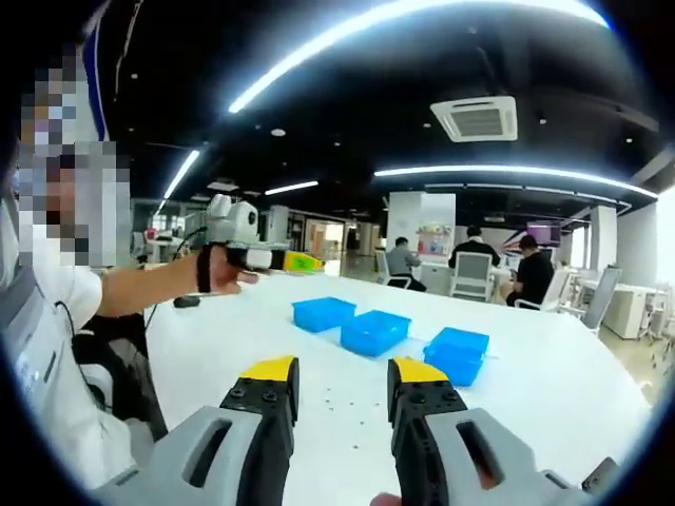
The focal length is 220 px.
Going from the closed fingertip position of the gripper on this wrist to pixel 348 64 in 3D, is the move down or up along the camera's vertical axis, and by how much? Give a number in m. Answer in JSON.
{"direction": "up", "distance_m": 1.925}

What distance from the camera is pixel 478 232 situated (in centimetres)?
235.6

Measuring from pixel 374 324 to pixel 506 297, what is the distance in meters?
1.97

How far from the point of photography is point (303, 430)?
0.22 metres

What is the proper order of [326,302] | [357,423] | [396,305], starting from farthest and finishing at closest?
[396,305] > [326,302] > [357,423]

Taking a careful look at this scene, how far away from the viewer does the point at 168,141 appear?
2.83m

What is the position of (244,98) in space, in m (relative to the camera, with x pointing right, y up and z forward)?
(-1.134, 1.807, 1.921)

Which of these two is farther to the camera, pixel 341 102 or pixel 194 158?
pixel 194 158

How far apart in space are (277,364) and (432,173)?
15.732ft

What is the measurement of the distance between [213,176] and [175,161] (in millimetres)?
1181

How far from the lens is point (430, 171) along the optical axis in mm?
3730

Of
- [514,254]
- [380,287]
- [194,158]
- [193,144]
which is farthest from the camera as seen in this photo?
[514,254]

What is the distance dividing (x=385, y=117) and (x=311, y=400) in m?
3.01

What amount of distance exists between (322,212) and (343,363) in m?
4.65

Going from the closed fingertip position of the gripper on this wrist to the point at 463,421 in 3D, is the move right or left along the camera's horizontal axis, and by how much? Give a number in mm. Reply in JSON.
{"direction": "right", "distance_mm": 29}

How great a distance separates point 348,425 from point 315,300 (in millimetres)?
479

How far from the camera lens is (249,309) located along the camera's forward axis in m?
0.69

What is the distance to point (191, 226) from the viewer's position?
4.82 metres

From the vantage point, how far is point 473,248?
2.33 metres

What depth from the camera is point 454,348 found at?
0.47 m

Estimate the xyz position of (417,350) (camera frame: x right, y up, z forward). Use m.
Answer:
(0.180, -0.230, 0.481)

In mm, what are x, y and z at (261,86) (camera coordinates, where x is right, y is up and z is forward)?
(-855, 1767, 1735)

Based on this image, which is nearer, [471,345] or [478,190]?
[471,345]

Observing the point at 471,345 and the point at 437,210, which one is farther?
the point at 437,210

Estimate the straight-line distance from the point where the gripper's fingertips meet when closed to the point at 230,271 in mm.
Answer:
269

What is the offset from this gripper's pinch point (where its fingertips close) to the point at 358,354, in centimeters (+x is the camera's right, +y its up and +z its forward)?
(2.3, -16.6, 33.1)

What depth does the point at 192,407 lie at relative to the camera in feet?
0.69
